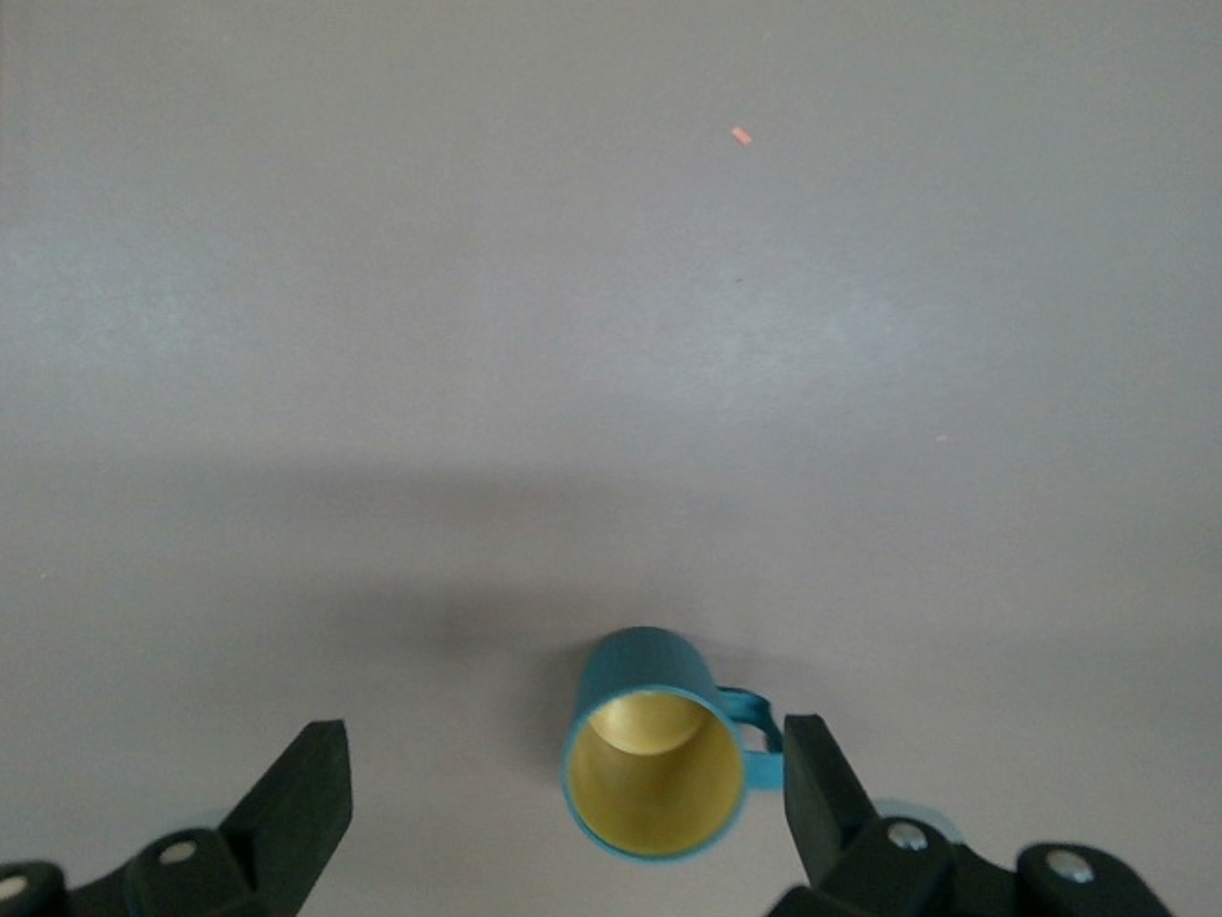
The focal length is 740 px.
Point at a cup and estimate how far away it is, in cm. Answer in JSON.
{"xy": [653, 768], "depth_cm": 38.8}
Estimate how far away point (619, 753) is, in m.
0.400
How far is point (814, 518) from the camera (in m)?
0.403
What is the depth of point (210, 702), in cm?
41.7
